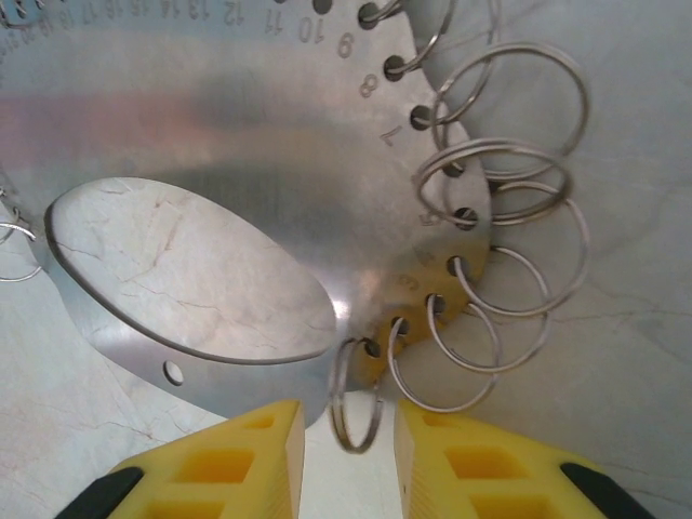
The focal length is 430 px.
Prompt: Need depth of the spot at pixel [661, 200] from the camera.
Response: approximately 6.4 centimetres

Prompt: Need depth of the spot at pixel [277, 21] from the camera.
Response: approximately 8.6 centimetres

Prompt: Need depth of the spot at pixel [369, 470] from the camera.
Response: approximately 10.7 centimetres

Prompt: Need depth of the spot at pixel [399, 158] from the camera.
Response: approximately 8.2 centimetres

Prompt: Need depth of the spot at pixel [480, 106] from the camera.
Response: approximately 7.3 centimetres

